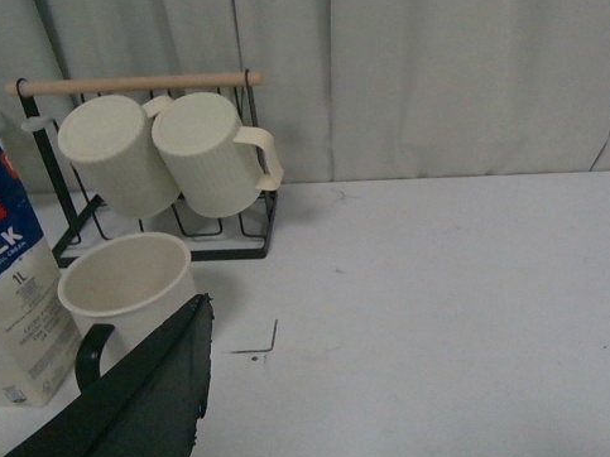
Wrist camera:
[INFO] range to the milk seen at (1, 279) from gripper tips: 34.3 cm
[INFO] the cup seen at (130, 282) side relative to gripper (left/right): Left
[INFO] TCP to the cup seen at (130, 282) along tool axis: 25.2 cm
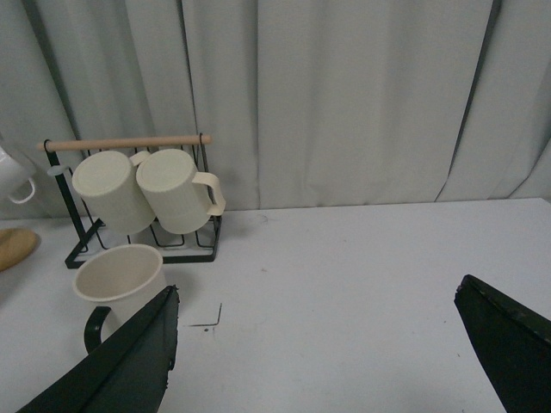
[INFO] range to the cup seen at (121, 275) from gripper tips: 38.7 cm
